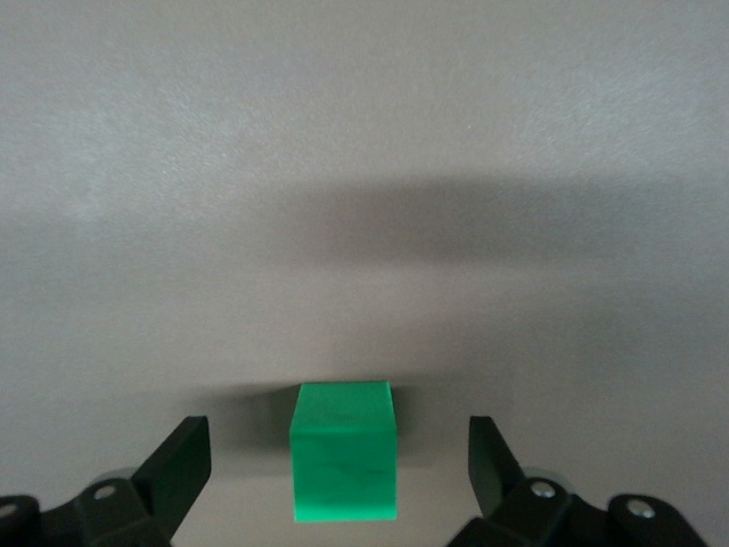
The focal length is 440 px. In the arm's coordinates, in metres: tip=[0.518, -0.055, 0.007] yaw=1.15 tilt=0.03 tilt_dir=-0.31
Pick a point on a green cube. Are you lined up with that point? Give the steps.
Green cube: at (343, 433)
Where the gripper would land: (340, 445)
Error right in the image ≈ 0.004 m
Error up in the image ≈ 0.019 m
Image right, in the arm's axes = (cos(yaw), sin(yaw)) = (cos(1.15), sin(1.15)) = (0.408, 0.913)
Image up, in the arm's axes = (-sin(yaw), cos(yaw)) = (-0.913, 0.408)
Move = error right × image right + error up × image up = 0.004 × (0.408, 0.913) + 0.019 × (-0.913, 0.408) = (-0.016, 0.011) m
Target = tip + move = (0.518, -0.055) + (-0.016, 0.011) = (0.502, -0.044) m
Length of the move = √((-0.016)² + 0.011²) = 0.019 m
Lined up (within 0.02 m)? 0.019 < 0.02, so yes
